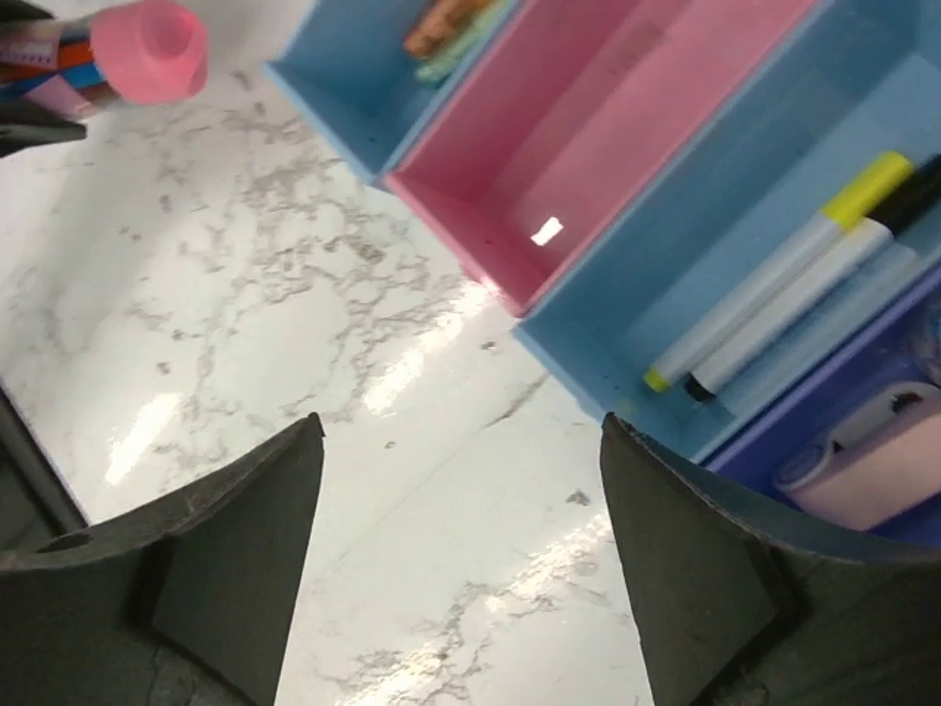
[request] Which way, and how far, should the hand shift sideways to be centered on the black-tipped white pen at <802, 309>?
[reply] About 13.1 centimeters right, I think.
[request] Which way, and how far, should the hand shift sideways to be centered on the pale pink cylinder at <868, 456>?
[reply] About 13.7 centimeters right, I think.
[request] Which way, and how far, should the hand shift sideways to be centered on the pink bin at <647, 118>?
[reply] About 8.0 centimeters right, I think.
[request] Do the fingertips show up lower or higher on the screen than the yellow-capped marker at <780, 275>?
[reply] The fingertips are lower in the picture.
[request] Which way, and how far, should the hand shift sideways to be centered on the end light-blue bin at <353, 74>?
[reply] About 4.9 centimeters left, I think.
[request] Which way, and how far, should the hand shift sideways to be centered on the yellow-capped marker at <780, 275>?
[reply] About 12.4 centimeters right, I think.
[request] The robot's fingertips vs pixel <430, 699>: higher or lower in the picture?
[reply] In the picture, the robot's fingertips appear higher than pixel <430, 699>.
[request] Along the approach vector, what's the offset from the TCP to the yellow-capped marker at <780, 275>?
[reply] Close to 8.5 centimeters.
